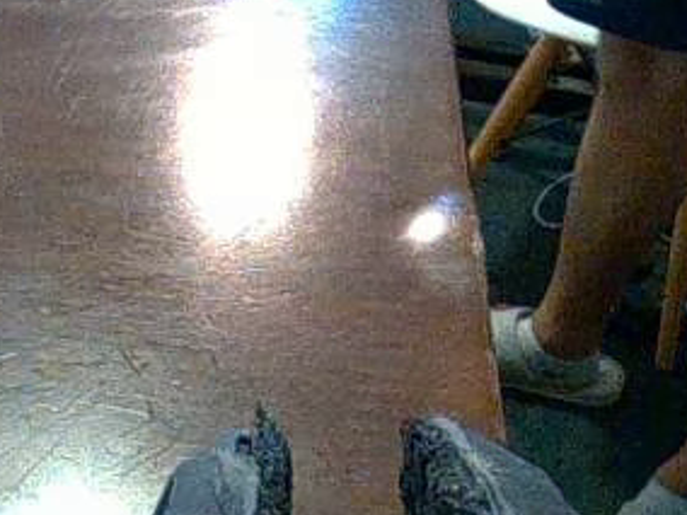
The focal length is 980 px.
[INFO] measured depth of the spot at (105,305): 16.8 centimeters
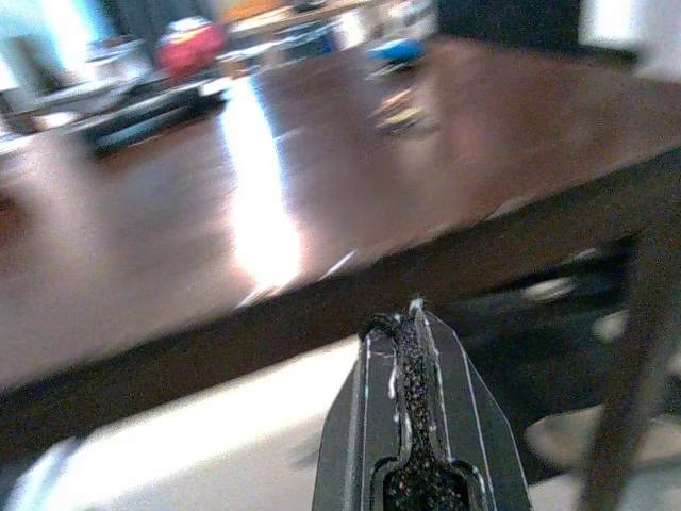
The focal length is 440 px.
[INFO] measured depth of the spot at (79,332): 27.1 centimeters
